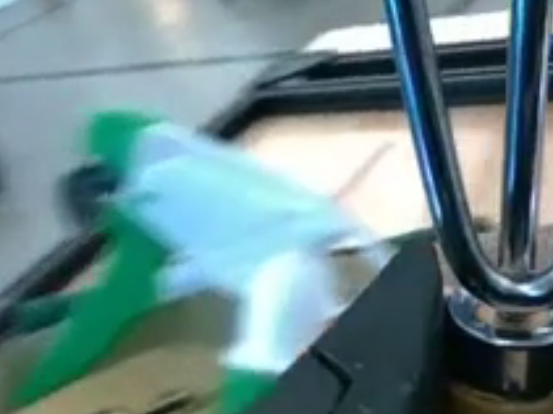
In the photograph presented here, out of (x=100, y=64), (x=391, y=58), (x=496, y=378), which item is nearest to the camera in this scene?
(x=496, y=378)

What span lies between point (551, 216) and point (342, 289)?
293mm

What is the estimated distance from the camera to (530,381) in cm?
8.5

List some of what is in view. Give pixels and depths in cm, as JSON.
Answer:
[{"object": "fork", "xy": [530, 74], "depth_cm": 8.6}]

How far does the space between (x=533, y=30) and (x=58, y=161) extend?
137.01 inches

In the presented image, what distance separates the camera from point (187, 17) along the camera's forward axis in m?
4.561

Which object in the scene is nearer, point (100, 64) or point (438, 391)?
point (438, 391)

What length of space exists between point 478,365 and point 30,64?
4.944 metres

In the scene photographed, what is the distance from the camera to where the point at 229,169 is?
19.6 cm

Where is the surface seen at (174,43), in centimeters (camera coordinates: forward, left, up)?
(426.2, 48.4, 80.7)

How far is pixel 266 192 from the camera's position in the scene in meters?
0.193

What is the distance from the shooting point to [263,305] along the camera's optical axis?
0.612 ft

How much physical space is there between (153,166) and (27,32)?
548.9 cm

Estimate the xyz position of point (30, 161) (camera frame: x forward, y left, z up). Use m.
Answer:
(3.565, 0.949, 0.190)

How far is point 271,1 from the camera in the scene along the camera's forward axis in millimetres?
4308

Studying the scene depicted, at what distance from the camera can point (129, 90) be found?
3908 millimetres

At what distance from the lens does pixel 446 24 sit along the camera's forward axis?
29.30 inches
